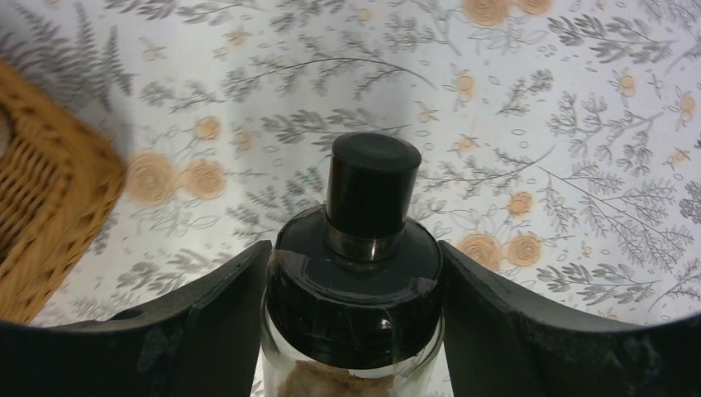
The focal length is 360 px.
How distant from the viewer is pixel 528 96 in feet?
0.935

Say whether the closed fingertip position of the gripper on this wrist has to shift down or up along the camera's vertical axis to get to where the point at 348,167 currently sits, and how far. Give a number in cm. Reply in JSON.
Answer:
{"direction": "up", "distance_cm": 2.7}

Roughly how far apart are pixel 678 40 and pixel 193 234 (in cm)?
42.0

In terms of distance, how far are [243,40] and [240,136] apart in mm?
70

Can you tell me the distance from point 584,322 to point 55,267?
0.972ft

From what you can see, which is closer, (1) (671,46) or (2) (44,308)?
(2) (44,308)

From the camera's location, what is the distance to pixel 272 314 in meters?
0.109

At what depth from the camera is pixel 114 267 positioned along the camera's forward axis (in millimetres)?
266

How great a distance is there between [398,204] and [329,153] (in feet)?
0.597

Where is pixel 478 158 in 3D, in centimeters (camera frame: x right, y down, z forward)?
(9.9, -3.5, 28.5)

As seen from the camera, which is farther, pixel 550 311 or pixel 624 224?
pixel 624 224

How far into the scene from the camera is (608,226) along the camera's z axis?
11.81 inches

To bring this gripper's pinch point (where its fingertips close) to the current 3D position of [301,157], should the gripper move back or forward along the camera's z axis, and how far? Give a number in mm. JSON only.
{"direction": "forward", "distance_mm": 123}

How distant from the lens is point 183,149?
0.264 metres

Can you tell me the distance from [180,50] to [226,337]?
9.49 inches

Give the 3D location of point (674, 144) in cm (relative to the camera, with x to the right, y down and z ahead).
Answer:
(27.2, -4.9, 30.0)

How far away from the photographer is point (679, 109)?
29.8 cm

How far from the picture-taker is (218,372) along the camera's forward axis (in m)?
0.087

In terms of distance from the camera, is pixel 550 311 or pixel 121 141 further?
pixel 121 141

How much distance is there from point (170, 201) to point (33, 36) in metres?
0.146

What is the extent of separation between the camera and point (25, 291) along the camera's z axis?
0.219 metres

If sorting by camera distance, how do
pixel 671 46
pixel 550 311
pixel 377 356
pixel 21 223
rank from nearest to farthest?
pixel 550 311 → pixel 377 356 → pixel 21 223 → pixel 671 46

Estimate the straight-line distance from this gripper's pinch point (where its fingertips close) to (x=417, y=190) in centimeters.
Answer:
14.6

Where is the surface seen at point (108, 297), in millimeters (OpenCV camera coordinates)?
(-185, 72, 268)

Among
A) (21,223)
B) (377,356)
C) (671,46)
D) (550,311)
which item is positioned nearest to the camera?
(550,311)

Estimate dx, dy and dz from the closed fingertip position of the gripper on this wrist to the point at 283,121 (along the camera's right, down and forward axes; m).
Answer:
(-0.052, -0.079, 0.120)

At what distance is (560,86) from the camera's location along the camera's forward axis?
0.941ft
